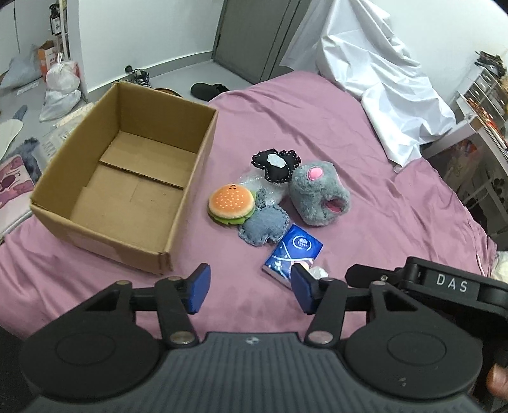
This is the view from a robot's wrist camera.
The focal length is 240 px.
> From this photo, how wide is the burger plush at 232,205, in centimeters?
About 5.9 cm.
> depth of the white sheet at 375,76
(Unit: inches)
That's 23.8 in.
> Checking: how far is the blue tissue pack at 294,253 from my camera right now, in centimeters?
Depth: 27.9 cm.
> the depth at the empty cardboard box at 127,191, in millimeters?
276 mm, roughly.
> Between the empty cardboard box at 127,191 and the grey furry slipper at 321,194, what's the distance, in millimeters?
246 mm
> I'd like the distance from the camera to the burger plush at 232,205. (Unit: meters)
The depth is 0.281 m.
